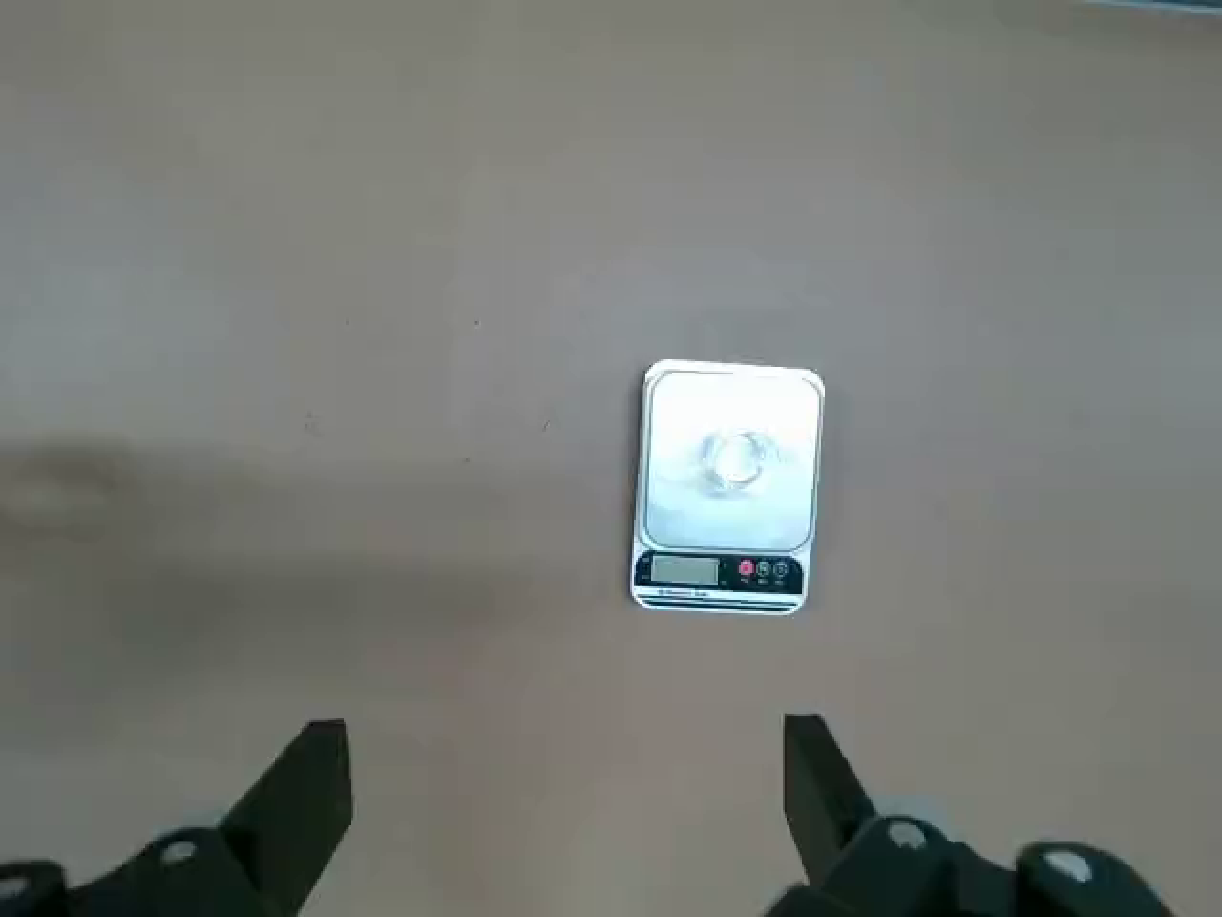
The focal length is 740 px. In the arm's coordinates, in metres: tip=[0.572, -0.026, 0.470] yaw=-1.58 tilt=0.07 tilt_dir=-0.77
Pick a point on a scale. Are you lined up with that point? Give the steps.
Scale: at (732, 430)
Spot straight below the gripper: (578, 491)
Gap right in the picture ≈ 0.122 m
Gap up in the picture ≈ 0.050 m
Picture right, in the arm's axes = (cos(yaw), sin(yaw)) = (cos(-1.58), sin(-1.58)) = (-0.009, -1.000)
Picture up, in the arm's axes = (-sin(yaw), cos(yaw)) = (1.000, -0.009)
Move = gap right × picture right + gap up × picture up = 0.122 × (-0.009, -1.000) + 0.050 × (1.000, -0.009) = (0.049, -0.122) m
Goal = tip + move = (0.572, -0.026) + (0.049, -0.122) = (0.621, -0.148) m
Length of the move = √(0.049² + (-0.122)²) = 0.131 m
Lined up (within 0.02 m)? 0.131 ≥ 0.02, so no
